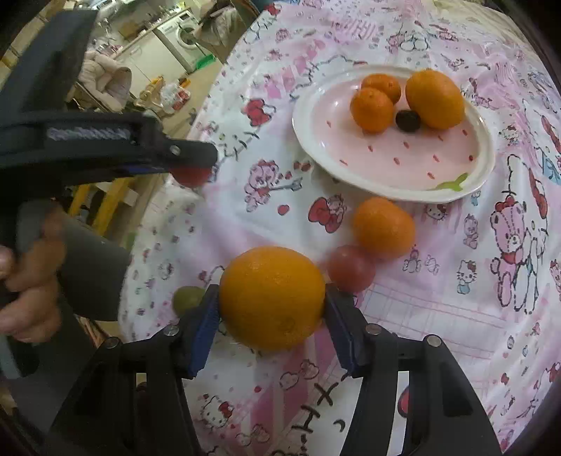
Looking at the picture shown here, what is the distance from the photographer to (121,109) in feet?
2.89

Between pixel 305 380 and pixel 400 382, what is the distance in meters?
0.06

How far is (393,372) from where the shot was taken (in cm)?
5.1

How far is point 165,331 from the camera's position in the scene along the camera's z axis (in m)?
0.07

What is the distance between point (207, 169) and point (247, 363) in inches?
5.50

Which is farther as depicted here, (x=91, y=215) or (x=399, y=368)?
(x=91, y=215)

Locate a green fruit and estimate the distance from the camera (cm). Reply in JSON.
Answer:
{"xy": [187, 298], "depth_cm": 14.7}

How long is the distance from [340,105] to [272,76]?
0.350 ft

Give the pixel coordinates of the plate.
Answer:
(385, 182)

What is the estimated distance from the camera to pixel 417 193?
0.394 feet

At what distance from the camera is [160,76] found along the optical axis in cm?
144.6

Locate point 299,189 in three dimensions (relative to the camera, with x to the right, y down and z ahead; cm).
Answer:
(2.3, -3.7, 17.6)

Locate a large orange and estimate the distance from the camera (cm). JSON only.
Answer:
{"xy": [271, 297], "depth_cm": 9.8}

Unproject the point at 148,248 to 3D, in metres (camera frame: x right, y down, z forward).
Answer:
(-0.128, 0.015, 0.198)

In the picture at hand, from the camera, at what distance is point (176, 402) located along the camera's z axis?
0.04 metres

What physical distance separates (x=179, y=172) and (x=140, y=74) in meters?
2.46

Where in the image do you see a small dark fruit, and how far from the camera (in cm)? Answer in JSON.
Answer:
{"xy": [407, 121], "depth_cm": 15.3}

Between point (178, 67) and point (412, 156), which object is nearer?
point (412, 156)

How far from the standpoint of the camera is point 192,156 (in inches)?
4.72

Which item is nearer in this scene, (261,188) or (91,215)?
(261,188)

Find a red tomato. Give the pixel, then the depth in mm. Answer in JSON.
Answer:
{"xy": [350, 268], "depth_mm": 122}

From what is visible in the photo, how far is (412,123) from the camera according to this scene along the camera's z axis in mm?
151

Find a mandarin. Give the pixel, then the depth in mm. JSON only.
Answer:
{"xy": [383, 227], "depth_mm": 114}
